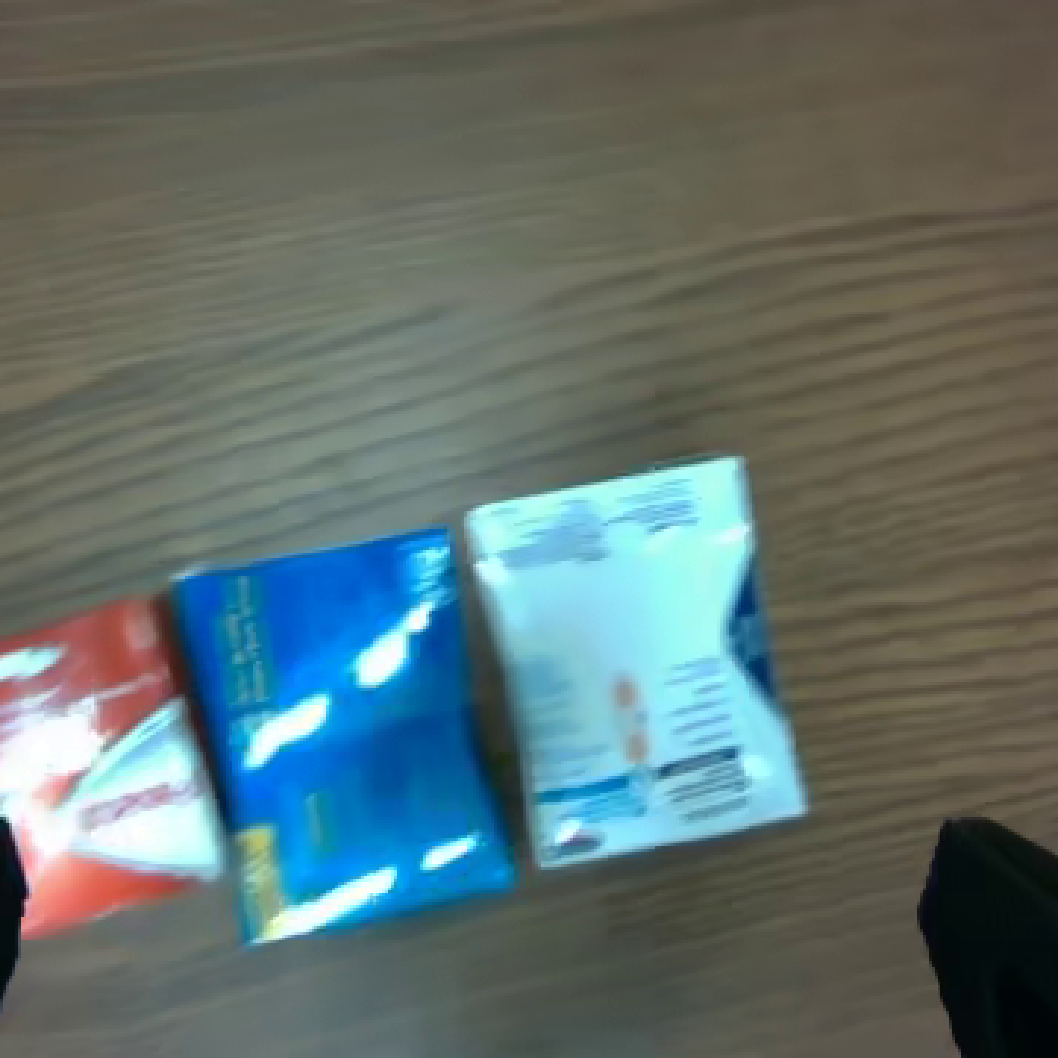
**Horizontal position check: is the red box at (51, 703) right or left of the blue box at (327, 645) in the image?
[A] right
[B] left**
[B]

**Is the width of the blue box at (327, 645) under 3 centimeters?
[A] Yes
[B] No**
[B]

